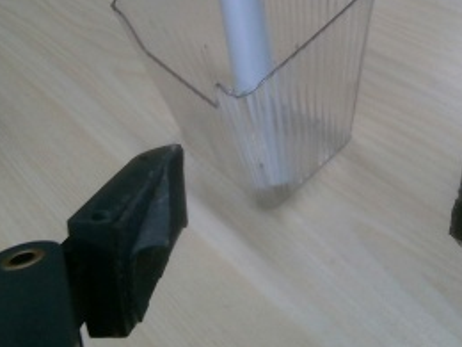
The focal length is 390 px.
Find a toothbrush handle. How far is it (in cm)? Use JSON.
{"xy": [242, 18], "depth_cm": 21.4}
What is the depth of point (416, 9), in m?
0.348
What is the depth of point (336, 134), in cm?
24.0
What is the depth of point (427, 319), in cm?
19.4
